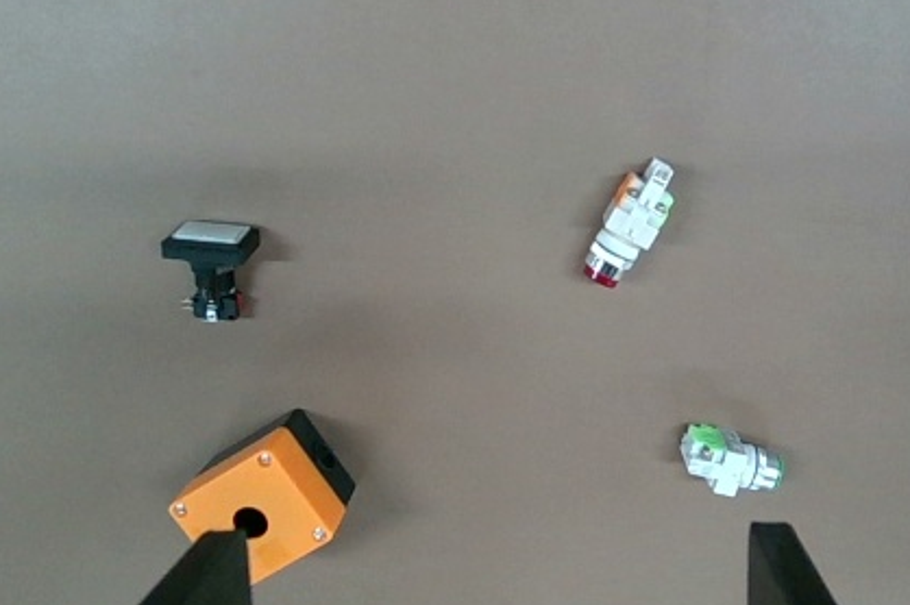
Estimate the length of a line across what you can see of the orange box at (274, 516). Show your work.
True size ~ 8.0 cm
Endpoints: (228, 450), (302, 555)
Size in pixels = sqrt((302 - 228)**2 + (555 - 450)**2) = 128 px
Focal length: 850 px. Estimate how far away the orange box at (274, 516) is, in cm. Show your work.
Depth = focal length * true size / size in pixels = 850 * 8.0 / 128 = 53.1 cm
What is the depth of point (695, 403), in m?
0.562
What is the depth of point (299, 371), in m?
0.560
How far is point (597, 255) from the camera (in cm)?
51.4
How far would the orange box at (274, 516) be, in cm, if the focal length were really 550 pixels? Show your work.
Depth = focal length * true size / size in pixels = 550 * 8.0 / 128 = 34.4 cm
